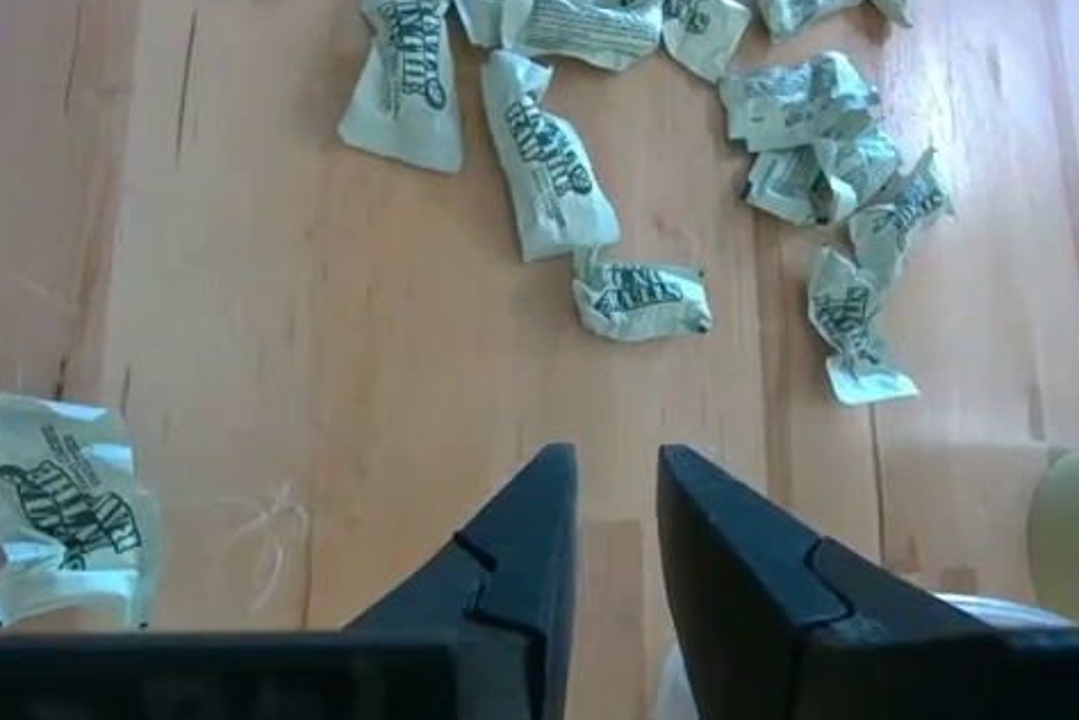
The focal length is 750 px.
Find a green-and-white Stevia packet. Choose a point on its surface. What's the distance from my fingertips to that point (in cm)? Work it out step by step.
Where the fingertips would meet: pixel (633, 485), depth ~ 10.9 cm
Green-and-white Stevia packet: pixel (868, 381), depth ~ 23.5 cm
Ahead = object depth - fingertip depth = 23.5 - 10.9 = 12.6 cm
Right of the fingertips ~ 8.7 cm
Down from the fingertips ~ -1.1 cm
Total distance = sqrt(ahead**2 + right**2 + down**2) = sqrt(12.6**2 + 8.7**2 + (-1.1)**2) = 15.4 cm
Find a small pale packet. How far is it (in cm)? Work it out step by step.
Pixel: (37, 452)
Edges: (7, 394), (81, 607)
Span in pixels = sqrt((81 - 7)**2 + (607 - 394)**2) = 225 px
Actual span ~ 4.5 cm
Depth = focal length * actual span / span in pixels = 750 * 4.5 / 225 = 15.0 cm
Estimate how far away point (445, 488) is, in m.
0.186
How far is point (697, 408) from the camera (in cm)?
21.9
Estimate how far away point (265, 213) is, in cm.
18.0
